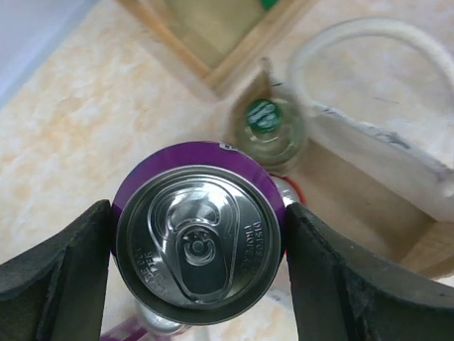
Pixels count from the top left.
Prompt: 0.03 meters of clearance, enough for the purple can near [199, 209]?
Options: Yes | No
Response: No

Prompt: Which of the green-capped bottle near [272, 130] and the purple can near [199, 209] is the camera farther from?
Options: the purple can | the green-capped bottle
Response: the green-capped bottle

